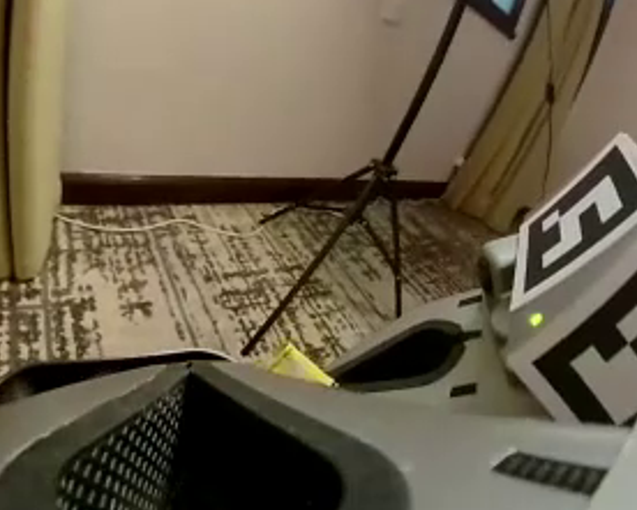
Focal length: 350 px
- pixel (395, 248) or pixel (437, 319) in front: Pixel (437, 319).
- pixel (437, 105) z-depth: 1.52 metres.
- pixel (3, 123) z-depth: 0.37 metres.
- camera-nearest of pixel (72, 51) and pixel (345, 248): Pixel (72, 51).
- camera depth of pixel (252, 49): 0.82 metres.
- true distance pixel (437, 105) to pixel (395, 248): 0.94 metres.
